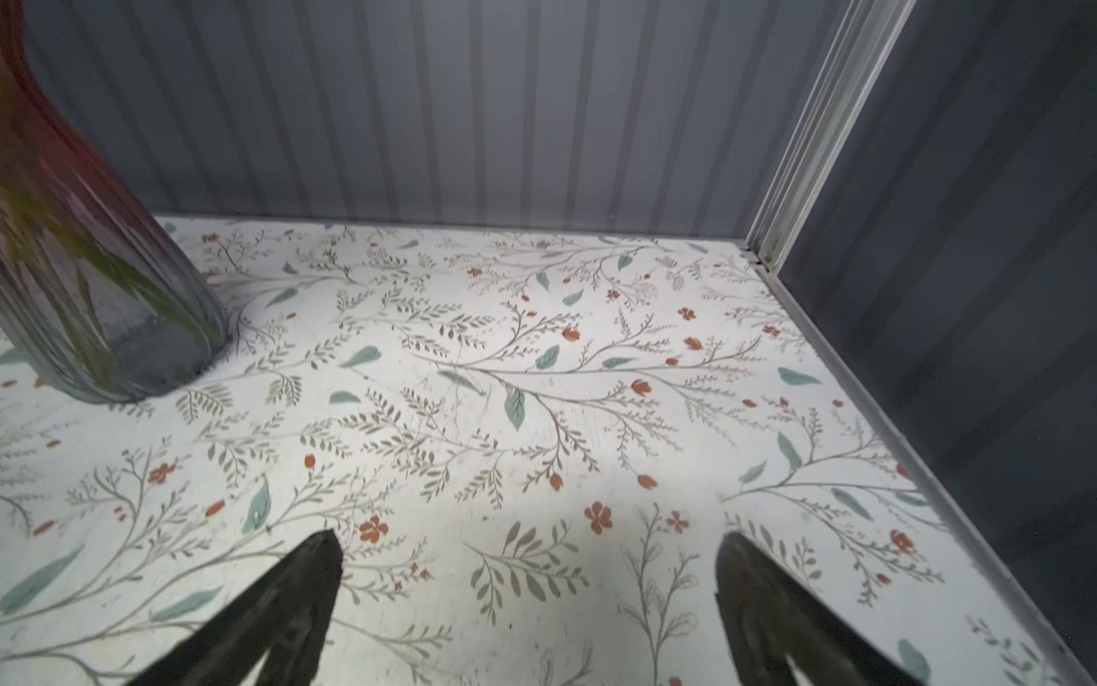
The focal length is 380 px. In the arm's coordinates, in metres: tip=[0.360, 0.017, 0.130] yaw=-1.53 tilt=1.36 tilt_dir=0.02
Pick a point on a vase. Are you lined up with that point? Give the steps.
Vase: at (100, 309)
Going straight down, the gripper lands at: (508, 681)
Error right in the picture: about -0.250 m
Error up in the picture: about 0.149 m
Picture right, in the arm's axes = (cos(yaw), sin(yaw)) = (cos(-1.53), sin(-1.53)) = (0.041, -0.999)
Picture up, in the arm's axes = (-sin(yaw), cos(yaw)) = (0.999, 0.041)
Move = error right * picture right + error up * picture up = -0.250 * (0.041, -0.999) + 0.149 * (0.999, 0.041) = (0.139, 0.256) m
New position = tip + move = (0.360, 0.017) + (0.139, 0.256) = (0.499, 0.273) m
Length of the move = sqrt(0.139^2 + 0.256^2) = 0.291 m
Lined up (within 0.02 m)? 0.291 >= 0.02, so no
